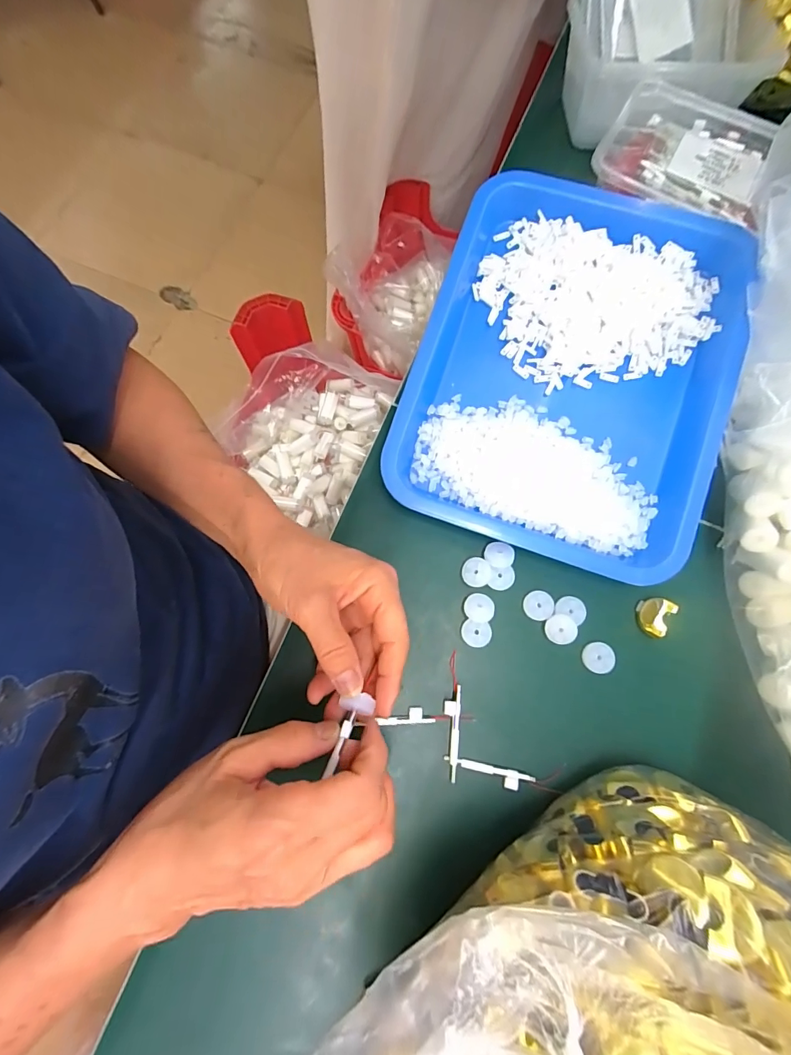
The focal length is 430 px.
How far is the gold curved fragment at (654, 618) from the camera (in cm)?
30.4
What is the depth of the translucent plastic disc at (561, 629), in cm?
30.1
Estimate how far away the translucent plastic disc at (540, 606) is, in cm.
30.8
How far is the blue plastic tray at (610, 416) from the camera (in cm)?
32.5
